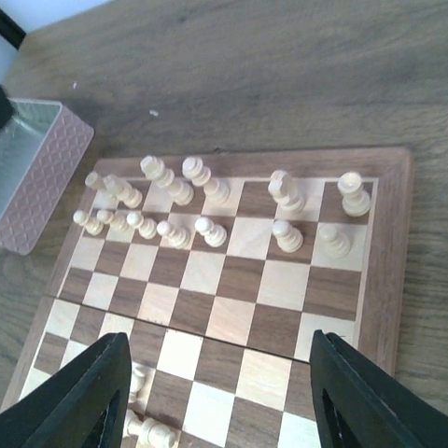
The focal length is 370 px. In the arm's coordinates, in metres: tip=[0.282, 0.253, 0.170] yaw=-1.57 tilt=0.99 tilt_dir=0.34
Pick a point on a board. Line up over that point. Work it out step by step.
Board: at (220, 321)
Going straight down, the gripper lands at: (337, 386)
Offset right in the image ≈ -0.065 m
Offset up in the image ≈ 0.040 m
Image right, in the arm's axes = (cos(yaw), sin(yaw)) = (cos(-1.57), sin(-1.57)) = (0.001, -1.000)
Image up, in the arm's axes = (-sin(yaw), cos(yaw)) = (1.000, 0.001)
Move = offset right · image right + offset up · image up = -0.065 · (0.001, -1.000) + 0.040 · (1.000, 0.001) = (0.040, 0.065) m
Goal = tip + move = (0.282, 0.253) + (0.040, 0.065) = (0.322, 0.318) m
Length of the move = √(0.040² + 0.065²) = 0.076 m
Lined up before moving (within 0.02 m)? 0.076 ≥ 0.02, so no
